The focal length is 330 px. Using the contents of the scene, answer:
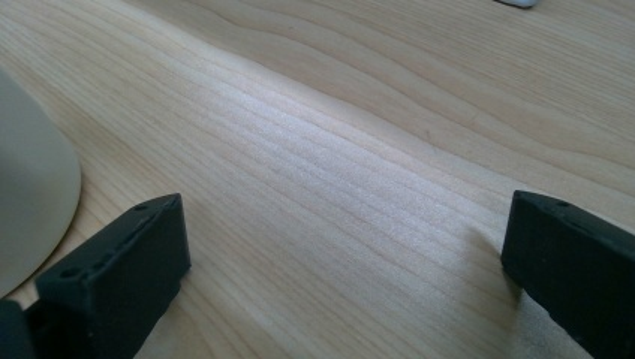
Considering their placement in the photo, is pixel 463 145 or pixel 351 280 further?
pixel 463 145

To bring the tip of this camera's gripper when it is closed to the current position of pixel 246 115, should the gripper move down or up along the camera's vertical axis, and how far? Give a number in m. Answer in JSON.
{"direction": "up", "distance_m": 0.030}

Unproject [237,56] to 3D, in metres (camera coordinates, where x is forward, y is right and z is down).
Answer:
(0.137, -0.034, -0.052)

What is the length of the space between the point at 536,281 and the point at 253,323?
0.236 feet

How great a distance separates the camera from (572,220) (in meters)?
0.07

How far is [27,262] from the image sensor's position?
0.09 m

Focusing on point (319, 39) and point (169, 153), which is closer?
point (169, 153)

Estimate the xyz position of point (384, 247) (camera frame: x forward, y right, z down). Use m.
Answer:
(0.100, 0.021, 0.021)

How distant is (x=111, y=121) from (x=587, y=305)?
0.15m

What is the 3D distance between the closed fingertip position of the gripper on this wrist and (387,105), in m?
0.04

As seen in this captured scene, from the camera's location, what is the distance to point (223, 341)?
88 millimetres

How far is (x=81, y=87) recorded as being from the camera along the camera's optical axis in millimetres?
130

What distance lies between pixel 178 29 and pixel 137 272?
12.2 centimetres

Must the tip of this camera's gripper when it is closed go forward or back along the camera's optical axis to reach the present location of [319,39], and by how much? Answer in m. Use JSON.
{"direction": "forward", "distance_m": 0.029}

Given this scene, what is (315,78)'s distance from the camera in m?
0.13

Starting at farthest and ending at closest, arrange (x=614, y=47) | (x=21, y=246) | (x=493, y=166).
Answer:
(x=614, y=47) → (x=493, y=166) → (x=21, y=246)

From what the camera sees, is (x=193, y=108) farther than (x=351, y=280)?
Yes

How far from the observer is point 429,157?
0.376 ft

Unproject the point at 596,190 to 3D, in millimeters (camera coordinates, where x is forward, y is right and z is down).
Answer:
(109, 94, 4)

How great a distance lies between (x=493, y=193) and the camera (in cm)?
10.8

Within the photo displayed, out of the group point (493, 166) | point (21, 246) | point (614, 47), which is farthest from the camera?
point (614, 47)

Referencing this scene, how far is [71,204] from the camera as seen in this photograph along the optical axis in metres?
0.10

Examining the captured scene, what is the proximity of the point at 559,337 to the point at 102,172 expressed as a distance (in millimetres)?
150

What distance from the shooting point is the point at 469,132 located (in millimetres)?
120

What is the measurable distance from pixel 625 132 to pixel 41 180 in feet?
0.63

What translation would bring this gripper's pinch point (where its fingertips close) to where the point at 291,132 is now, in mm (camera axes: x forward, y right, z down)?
(7, -18, -24)
